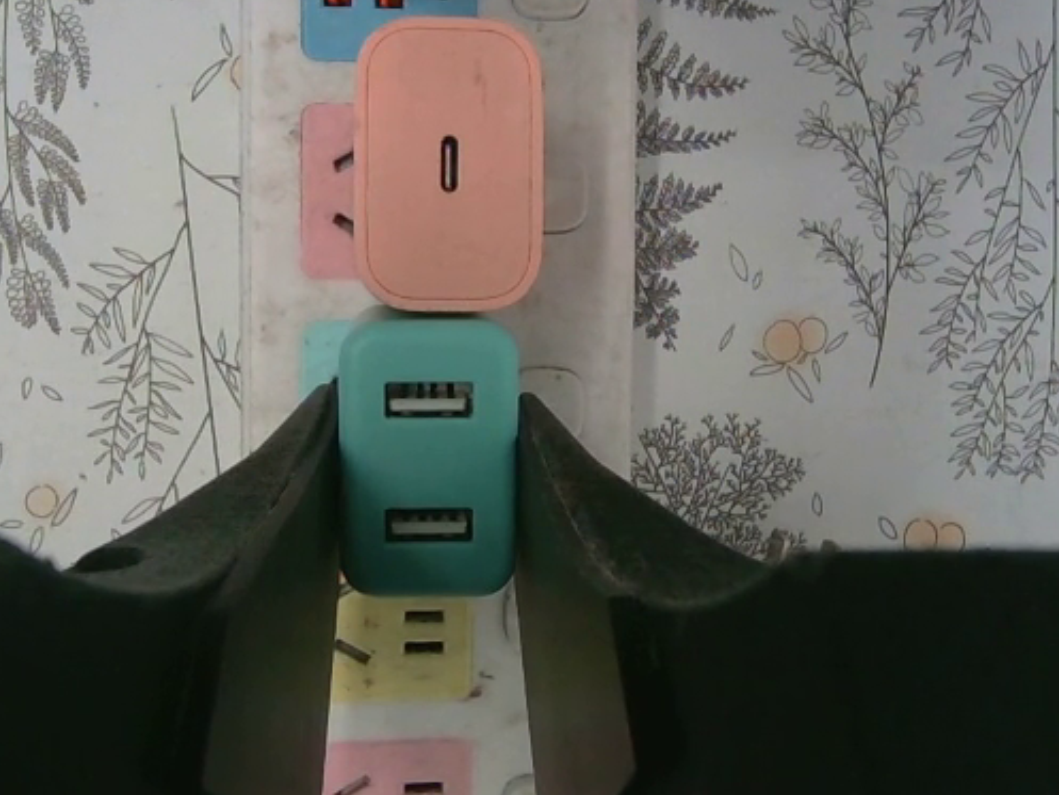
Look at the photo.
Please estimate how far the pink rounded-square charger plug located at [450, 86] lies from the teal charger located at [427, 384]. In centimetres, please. That's roughly 4.3 cm.
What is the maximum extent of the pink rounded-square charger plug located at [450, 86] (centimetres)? I'd guess 4.2 cm.
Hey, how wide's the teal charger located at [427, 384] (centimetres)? 2.4 cm
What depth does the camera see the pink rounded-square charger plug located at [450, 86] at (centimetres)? 12.0 cm.
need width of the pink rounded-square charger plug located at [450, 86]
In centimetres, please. Approximately 2.7 cm.
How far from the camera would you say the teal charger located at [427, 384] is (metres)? Depth: 0.121 m.
